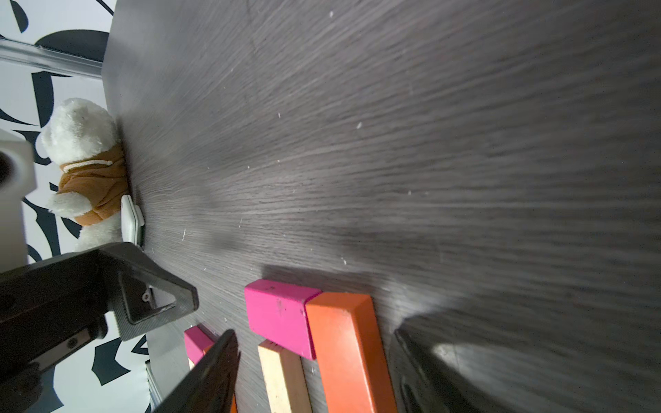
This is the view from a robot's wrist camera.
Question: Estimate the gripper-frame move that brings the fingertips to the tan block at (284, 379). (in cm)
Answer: I'd say 2.1 cm left, 5.4 cm down and 1.5 cm forward.

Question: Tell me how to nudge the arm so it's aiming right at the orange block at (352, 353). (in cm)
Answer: Translate 1.3 cm right and 0.3 cm down.

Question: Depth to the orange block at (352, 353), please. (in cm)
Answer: 9.3 cm or so.

